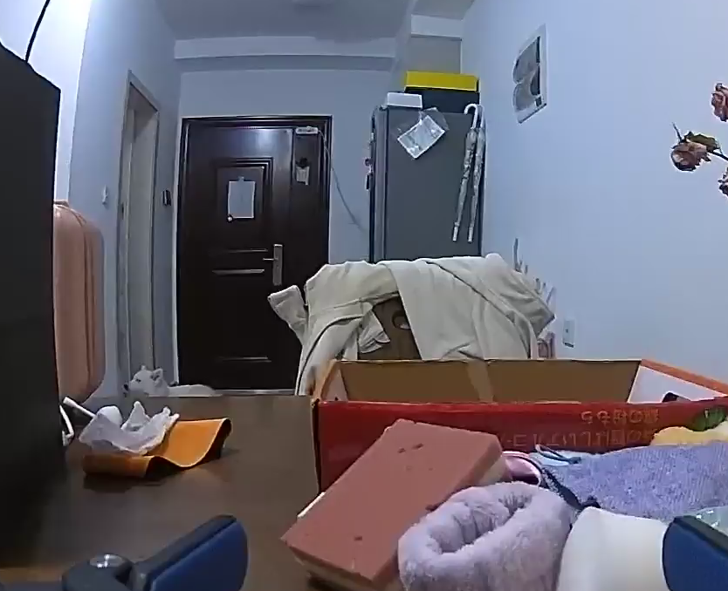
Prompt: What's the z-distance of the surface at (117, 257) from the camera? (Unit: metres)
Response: It's about 3.583m away.

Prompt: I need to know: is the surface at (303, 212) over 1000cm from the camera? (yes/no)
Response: No

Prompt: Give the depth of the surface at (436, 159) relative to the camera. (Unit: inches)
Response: 128.4in, roughly.

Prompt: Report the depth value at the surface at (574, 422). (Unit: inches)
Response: About 16.4in.

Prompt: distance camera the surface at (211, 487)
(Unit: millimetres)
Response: I'd estimate 455mm.

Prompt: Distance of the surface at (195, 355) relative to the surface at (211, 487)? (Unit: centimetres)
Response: Around 455.8cm, point to point.

